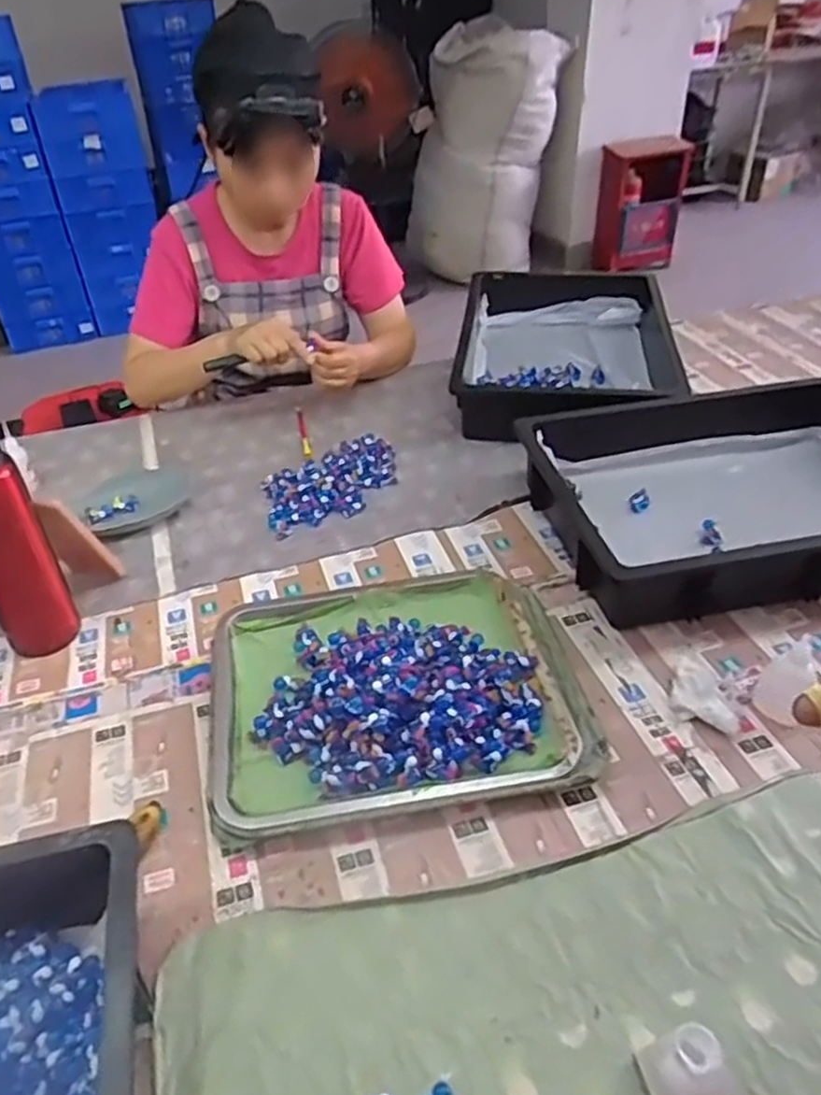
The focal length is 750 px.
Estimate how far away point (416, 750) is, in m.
0.688
